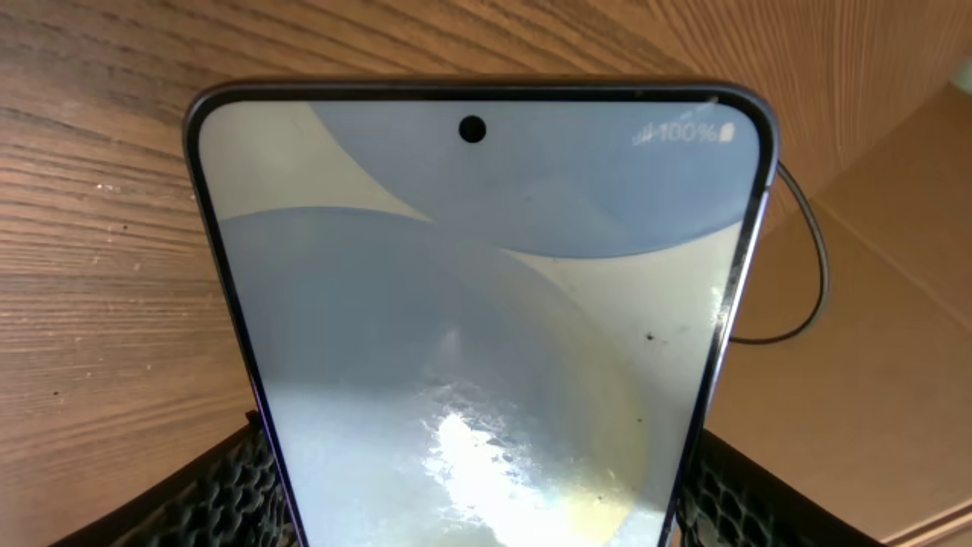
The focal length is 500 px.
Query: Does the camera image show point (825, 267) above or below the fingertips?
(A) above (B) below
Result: A
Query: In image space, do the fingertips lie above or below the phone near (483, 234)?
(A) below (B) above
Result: A
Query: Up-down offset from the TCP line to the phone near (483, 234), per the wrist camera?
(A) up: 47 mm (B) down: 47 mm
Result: A
